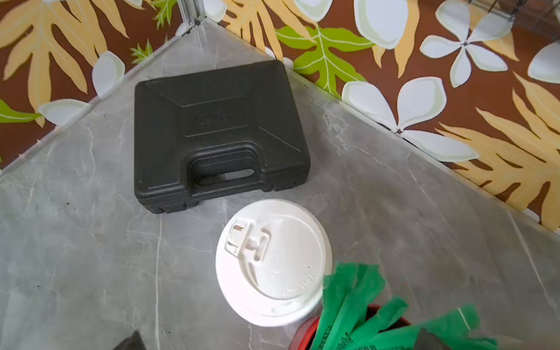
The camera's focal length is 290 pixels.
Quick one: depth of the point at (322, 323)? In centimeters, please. 20 cm
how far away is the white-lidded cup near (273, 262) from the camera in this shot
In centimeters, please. 21 cm
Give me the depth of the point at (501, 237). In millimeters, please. 408 mm
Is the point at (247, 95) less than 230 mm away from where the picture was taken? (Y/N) N
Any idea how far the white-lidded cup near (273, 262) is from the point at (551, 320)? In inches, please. 15 in
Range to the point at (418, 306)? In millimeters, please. 365 mm
